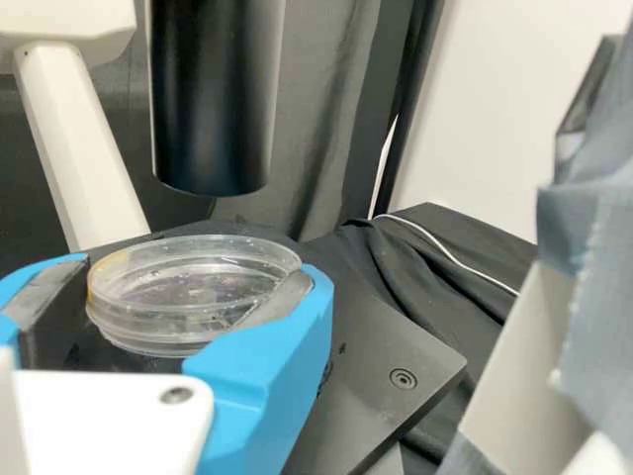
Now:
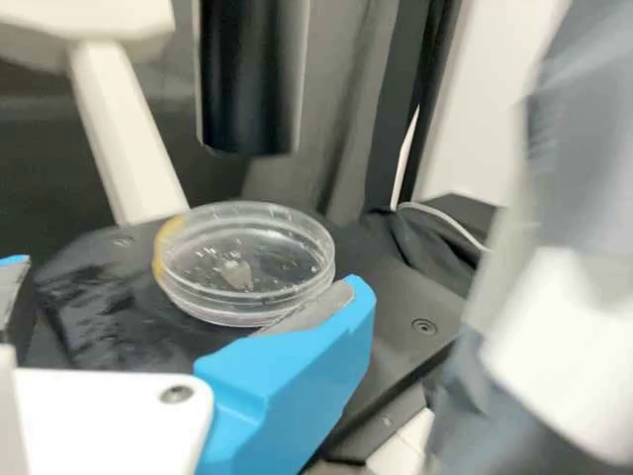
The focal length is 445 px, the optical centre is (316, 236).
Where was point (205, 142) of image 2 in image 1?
[160, 179]
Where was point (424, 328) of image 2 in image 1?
[403, 379]
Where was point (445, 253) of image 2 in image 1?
[422, 269]
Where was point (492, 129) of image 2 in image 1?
[470, 140]
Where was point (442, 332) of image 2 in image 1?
[422, 385]
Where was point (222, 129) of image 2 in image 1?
[178, 161]
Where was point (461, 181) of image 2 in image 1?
[438, 191]
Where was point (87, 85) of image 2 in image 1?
[36, 90]
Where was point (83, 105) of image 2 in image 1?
[31, 112]
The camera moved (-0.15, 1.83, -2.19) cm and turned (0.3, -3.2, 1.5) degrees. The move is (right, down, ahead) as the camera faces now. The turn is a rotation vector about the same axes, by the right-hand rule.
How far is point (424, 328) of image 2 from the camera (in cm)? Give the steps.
Match in image 1: (403, 379)
Lens distortion: small
Without the rotation = (403, 379) rotated by (-0.3, 3.2, -1.5) degrees = (433, 381)
Disparity in y = 381 - 328 = 53 px
Pixels from centre = 381 - 236 = 145 px
Depth = (focal length * move down - pixels from centre * move ahead) / disparity = (445 * 1.83 - 145 * (-2.19)) / 53 = (814.35 - (-317.55)) / 53 = 1131.9 / 53 = 21.4 cm
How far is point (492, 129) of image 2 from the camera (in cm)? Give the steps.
Match in image 1: (470, 140)
Lens distortion: small
Without the rotation = (470, 140) rotated by (-0.3, 3.2, -1.5) degrees = (496, 136)
Disparity in y = 136 - 129 = 7 px, too small to triangulate
Depth by eye: about 80.6 cm
